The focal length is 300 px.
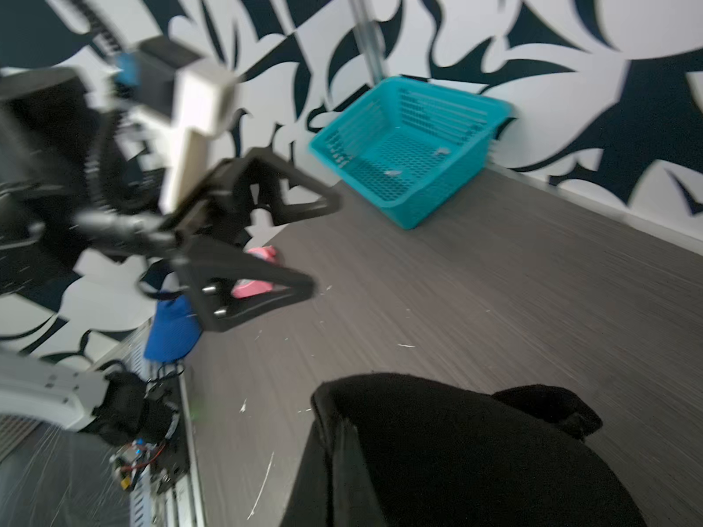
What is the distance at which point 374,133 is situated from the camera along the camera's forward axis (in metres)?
0.756

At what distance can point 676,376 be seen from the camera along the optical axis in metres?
0.324

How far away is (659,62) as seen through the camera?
13.37 inches

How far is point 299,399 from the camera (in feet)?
1.510

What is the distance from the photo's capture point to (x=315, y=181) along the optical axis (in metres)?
0.247

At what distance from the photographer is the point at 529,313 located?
409mm

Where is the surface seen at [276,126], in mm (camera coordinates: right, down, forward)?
(-176, -295, 674)

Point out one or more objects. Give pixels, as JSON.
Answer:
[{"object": "blue mesh cloth", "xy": [171, 328]}]

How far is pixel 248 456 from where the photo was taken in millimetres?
439

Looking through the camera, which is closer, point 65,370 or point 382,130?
point 65,370

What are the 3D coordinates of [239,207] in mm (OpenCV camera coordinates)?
(-89, -41, 228)

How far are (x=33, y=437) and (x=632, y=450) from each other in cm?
108.5

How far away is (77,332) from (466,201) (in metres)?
0.897

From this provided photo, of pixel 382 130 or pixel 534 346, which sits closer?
pixel 534 346

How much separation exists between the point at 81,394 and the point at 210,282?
0.397 metres

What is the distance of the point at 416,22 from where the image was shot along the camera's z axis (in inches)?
22.02

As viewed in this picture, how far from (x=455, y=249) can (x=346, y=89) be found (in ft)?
1.524

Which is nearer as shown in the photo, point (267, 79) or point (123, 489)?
point (123, 489)
